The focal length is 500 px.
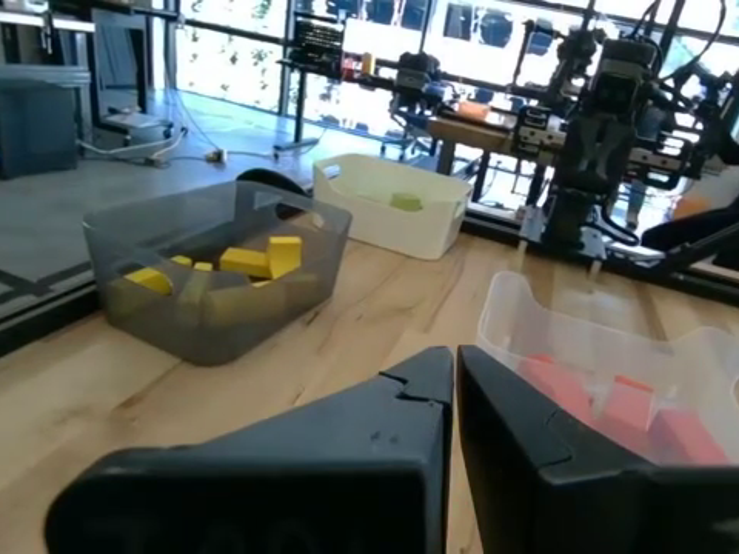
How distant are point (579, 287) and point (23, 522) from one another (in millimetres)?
588

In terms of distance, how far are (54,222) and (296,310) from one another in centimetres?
264.3

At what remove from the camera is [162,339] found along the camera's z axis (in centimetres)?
37.7

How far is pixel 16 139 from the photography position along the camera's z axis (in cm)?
294.2

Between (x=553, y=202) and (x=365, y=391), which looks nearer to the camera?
(x=365, y=391)

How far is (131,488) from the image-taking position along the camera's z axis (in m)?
0.04

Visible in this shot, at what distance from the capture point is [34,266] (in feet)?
7.16

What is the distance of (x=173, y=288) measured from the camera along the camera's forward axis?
1.140 ft

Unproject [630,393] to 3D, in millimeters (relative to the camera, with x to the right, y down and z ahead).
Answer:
(197, 88, 359)

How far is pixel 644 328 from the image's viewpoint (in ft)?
1.79

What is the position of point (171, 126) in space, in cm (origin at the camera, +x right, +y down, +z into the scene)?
(-161.7, -123.5, 423.9)

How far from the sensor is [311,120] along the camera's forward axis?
4.84 metres

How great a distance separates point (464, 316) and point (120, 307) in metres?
0.31

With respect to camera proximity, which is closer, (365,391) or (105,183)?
(365,391)

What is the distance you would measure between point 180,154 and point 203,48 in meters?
1.37

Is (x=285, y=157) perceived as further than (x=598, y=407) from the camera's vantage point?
Yes

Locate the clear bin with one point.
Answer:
(635,383)

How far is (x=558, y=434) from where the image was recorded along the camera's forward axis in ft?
0.21
